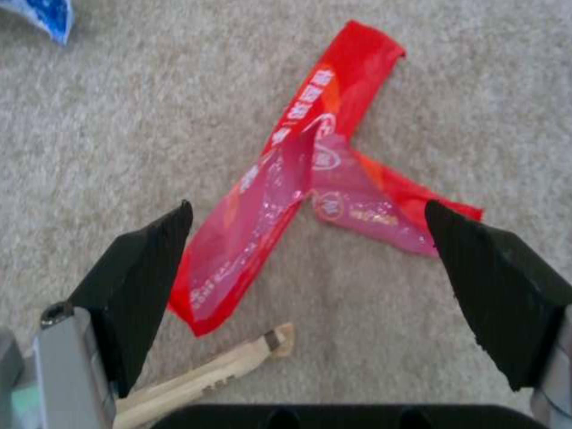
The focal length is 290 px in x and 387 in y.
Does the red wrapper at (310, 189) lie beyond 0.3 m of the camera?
nope
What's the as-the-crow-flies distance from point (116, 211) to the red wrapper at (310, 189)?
0.128 m
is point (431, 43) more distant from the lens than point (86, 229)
yep
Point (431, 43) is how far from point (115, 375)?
0.264 m
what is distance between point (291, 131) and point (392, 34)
0.121 m
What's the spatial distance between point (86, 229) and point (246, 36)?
0.158 m
